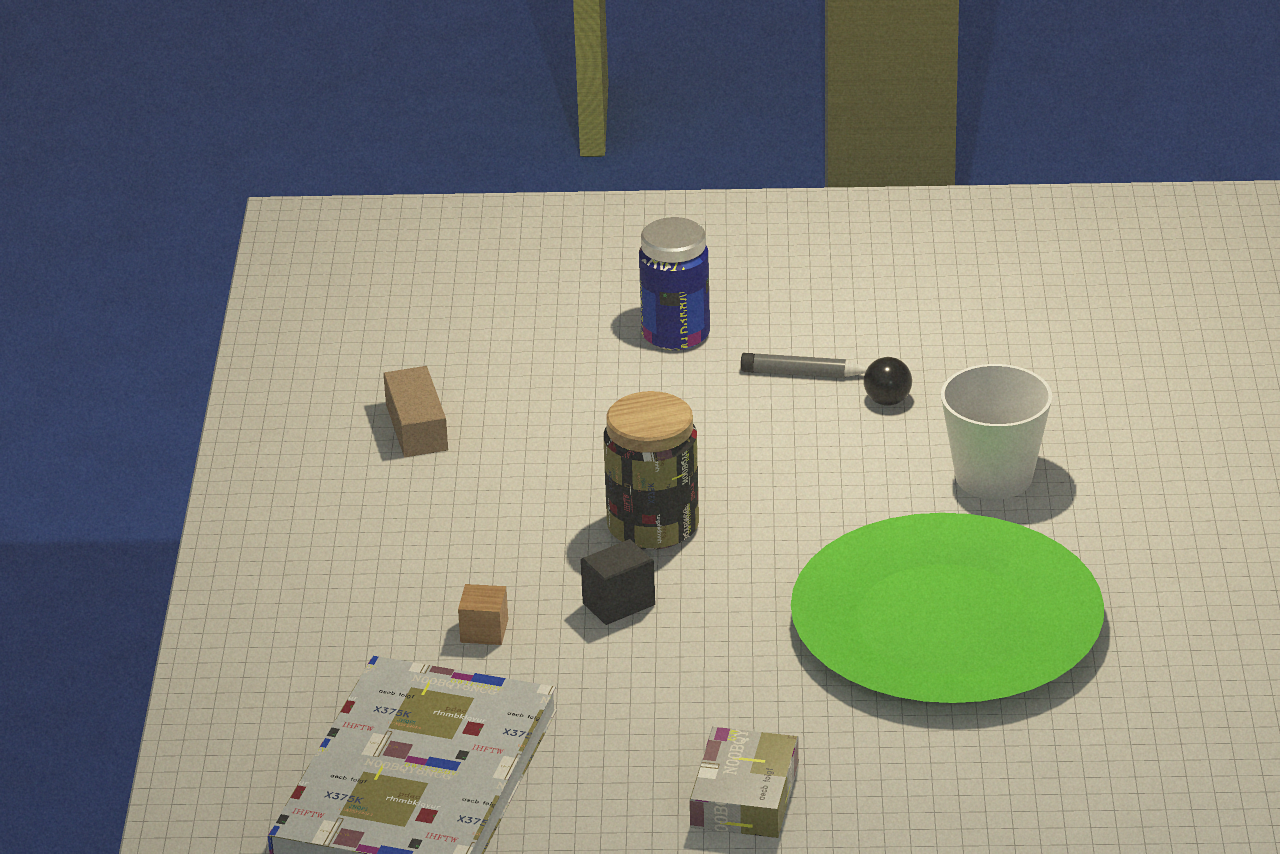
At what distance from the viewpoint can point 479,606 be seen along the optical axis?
9.685 ft

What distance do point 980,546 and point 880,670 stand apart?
18.2 cm

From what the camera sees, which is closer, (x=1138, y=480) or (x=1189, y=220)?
(x=1138, y=480)

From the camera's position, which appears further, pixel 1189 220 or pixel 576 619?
pixel 1189 220

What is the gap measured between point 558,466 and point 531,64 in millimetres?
1911

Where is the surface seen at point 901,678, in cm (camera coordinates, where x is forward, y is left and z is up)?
(289.8, -20.2, -19.4)

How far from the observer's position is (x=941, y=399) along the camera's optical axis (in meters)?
3.085

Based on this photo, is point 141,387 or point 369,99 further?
point 369,99

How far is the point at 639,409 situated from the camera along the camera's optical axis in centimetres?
303.1

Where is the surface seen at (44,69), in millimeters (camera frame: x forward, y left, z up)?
(5029, 799, 479)

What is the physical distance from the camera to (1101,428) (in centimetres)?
318.7

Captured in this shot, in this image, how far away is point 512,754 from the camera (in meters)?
2.816

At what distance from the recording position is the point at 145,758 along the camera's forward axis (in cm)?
286.2

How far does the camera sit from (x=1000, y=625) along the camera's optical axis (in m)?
2.960

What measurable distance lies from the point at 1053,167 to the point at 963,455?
1712 millimetres

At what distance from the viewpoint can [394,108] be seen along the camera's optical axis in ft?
16.127

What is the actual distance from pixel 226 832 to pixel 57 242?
1994 mm

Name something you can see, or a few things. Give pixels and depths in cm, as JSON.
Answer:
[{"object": "cup", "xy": [995, 427], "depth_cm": 305.0}, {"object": "jar", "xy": [651, 470], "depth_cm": 301.1}]
